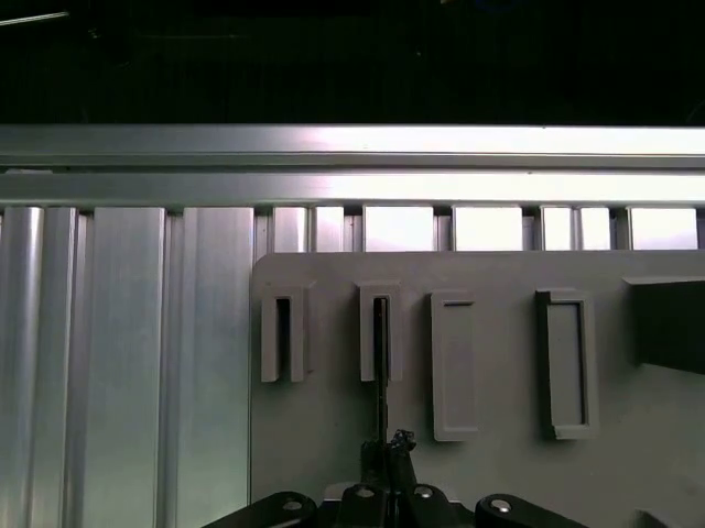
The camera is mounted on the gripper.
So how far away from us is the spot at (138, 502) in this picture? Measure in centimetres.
18.3 centimetres
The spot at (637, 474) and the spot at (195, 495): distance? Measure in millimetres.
186 millimetres
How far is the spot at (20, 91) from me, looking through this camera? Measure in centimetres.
93.1 centimetres
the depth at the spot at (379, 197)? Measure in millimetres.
191 millimetres
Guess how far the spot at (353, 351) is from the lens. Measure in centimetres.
18.2 centimetres
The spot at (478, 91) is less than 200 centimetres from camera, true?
yes
